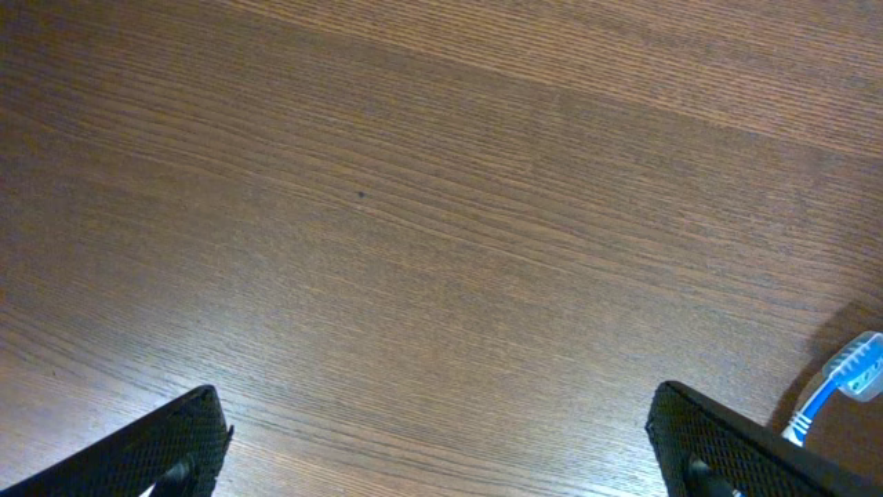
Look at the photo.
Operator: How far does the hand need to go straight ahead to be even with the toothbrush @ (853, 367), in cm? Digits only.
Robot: 12.5
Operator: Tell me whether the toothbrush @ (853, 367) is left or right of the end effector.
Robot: right
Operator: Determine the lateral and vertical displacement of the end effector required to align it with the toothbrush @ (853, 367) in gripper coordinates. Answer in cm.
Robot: 23.2 right, then 9.8 down
